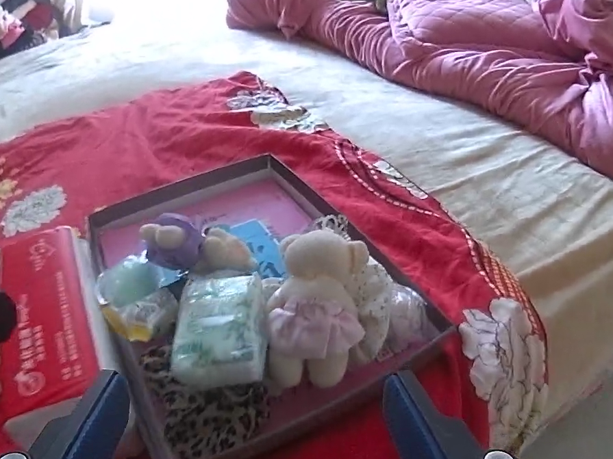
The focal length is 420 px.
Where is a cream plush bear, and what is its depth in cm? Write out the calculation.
Location: (316, 325)
Opposite edges: (312, 383), (320, 229)
Span in pixels = sqrt((320 - 312)^2 + (383 - 229)^2) = 154 px
Physical span ≈ 10.2 cm
Depth = focal length * physical span / span in pixels = 420 * 10.2 / 154 = 27.8 cm
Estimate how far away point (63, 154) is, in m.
0.63
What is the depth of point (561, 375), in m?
0.31
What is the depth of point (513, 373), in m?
0.29
